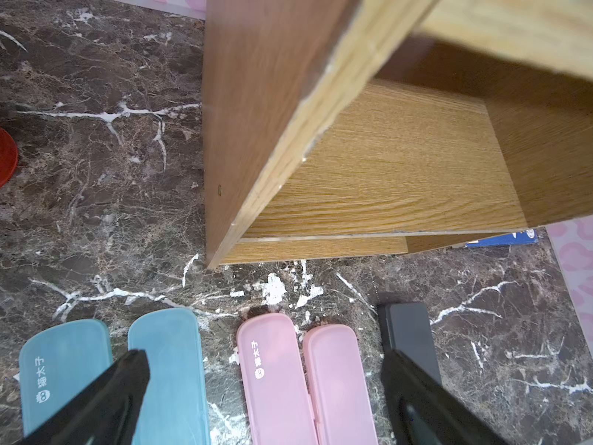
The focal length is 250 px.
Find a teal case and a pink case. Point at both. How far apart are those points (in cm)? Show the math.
Teal case: pixel (65, 356), depth ≈ 24.9 cm
Pink case: pixel (278, 401), depth ≈ 29.1 cm
Difference in the image plane ≈ 22.6 cm
Depth difference = 29.1 - 24.9 = 4.2 cm
Distance = √(difference in the image plane² + depth difference²) = √(22.6² + 4.2²) = 23.0 cm
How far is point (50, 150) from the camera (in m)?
0.31
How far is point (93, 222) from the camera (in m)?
0.30
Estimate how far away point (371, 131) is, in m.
0.23
